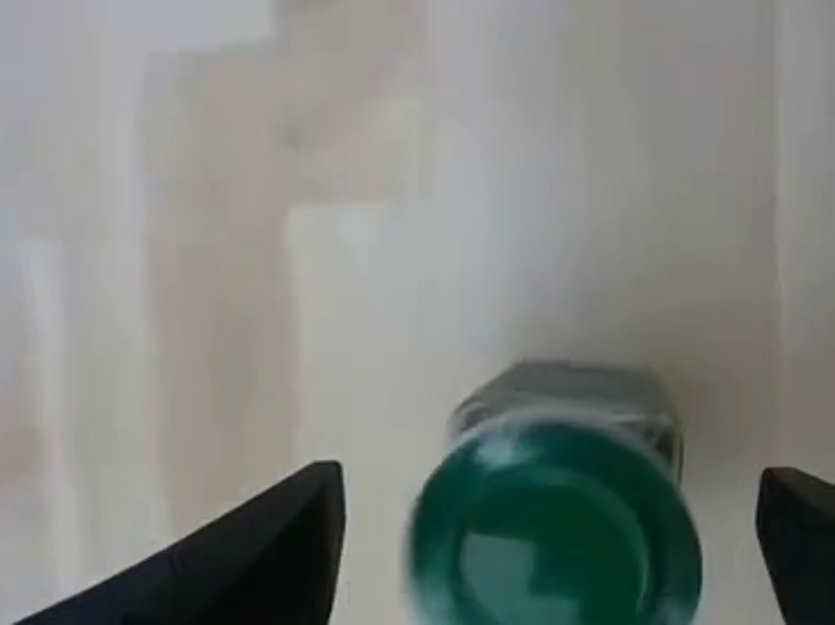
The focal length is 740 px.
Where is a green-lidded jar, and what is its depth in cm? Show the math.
Position in the image: (554, 543)
Endpoints: (410, 532), (694, 532)
Size in pixels = 694 - 410 = 284 px
True size ≈ 4.2 cm
Depth = focal length × true size / size in pixels = 740 × 4.2 / 284 = 10.9 cm
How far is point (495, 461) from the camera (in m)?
0.11
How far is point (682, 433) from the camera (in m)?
0.21
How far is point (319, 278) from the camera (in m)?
0.22
